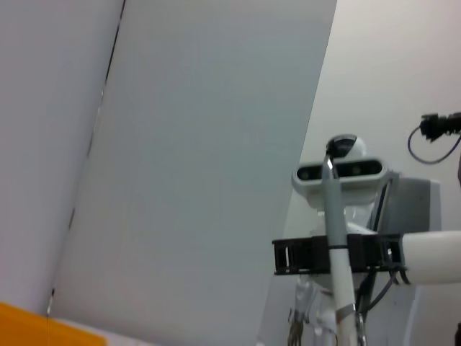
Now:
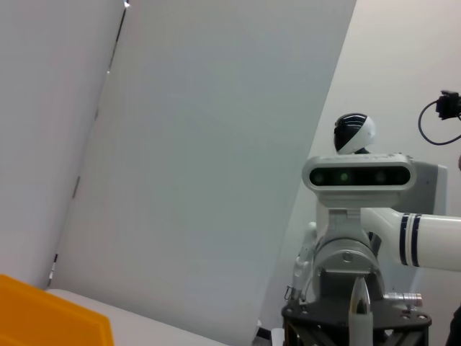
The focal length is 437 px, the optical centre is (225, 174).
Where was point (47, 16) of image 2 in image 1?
[39, 54]
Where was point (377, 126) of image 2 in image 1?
[368, 147]
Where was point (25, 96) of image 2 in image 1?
[20, 130]
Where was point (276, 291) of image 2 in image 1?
[279, 317]
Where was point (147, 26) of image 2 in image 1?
[135, 60]
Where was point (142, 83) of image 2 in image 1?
[132, 114]
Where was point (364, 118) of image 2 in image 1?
[353, 140]
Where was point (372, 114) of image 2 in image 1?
[363, 137]
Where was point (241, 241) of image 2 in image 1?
[236, 261]
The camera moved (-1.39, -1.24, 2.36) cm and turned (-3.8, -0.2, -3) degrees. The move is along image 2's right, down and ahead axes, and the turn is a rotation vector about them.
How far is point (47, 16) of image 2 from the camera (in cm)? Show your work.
In image 1: (39, 54)
Lens distortion: small
Without the rotation = (39, 54) rotated by (3.8, 0.2, 3) degrees = (44, 13)
Parallax in x = 44 - 47 = -3 px, too small to triangulate
Estimated depth ~ 56.8 cm
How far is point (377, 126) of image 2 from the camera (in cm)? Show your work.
In image 1: (368, 147)
Lens distortion: small
Without the rotation = (368, 147) rotated by (3.8, 0.2, 3) degrees = (373, 125)
Parallax in x = 373 - 377 = -4 px, too small to triangulate
Estimated depth ~ 253.6 cm
